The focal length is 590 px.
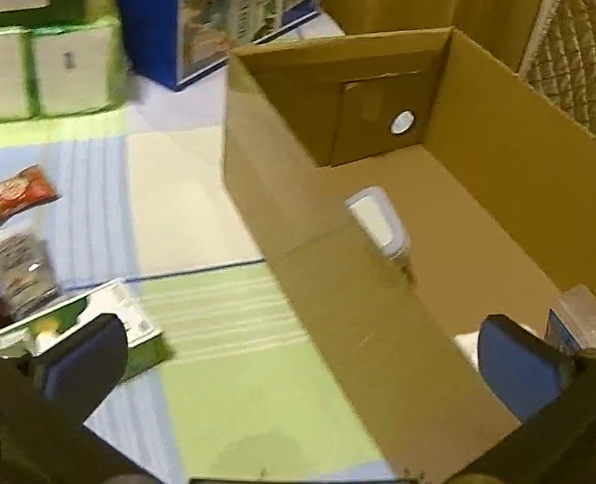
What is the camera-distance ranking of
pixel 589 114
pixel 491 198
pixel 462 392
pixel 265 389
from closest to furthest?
pixel 462 392, pixel 265 389, pixel 491 198, pixel 589 114

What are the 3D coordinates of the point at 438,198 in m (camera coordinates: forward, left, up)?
(0.518, -0.126, 0.038)

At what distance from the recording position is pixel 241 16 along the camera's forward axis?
2.011ft

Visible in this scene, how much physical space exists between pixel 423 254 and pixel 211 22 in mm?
321

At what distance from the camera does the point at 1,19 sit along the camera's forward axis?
450 millimetres

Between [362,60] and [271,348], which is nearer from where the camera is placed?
[271,348]

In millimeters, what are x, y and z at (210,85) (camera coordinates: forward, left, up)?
(605, 93, 164)

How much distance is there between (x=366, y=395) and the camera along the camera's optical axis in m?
0.34

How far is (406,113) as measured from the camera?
1.748 feet

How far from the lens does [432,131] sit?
55.4 centimetres

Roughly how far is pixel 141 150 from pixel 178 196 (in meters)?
0.07

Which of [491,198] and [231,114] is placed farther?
[491,198]

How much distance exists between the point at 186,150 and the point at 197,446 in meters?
0.28

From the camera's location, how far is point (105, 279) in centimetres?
41.1

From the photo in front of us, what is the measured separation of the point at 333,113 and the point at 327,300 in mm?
196

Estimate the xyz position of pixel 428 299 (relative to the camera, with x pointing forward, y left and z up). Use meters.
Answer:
(0.434, -0.097, -0.044)

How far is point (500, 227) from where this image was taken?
500 mm

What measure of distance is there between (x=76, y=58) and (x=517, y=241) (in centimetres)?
42.7

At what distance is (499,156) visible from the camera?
0.48 metres

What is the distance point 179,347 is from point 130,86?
0.32 meters

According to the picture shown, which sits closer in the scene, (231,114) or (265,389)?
(265,389)

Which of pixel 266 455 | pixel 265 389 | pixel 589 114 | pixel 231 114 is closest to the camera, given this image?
pixel 266 455

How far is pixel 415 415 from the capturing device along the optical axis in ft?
0.95
